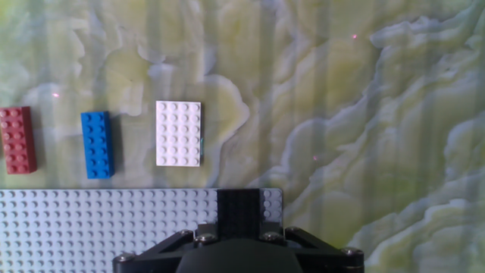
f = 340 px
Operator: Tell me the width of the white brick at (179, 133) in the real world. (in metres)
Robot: about 0.033 metres
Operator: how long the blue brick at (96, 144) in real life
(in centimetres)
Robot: about 4.8 centimetres
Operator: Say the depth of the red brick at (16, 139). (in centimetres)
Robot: about 24.1 centimetres
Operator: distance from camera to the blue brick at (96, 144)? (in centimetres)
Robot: about 24.2 centimetres
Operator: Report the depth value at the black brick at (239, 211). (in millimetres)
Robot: about 242 millimetres
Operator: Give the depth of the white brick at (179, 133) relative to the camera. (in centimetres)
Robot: about 24.8 centimetres
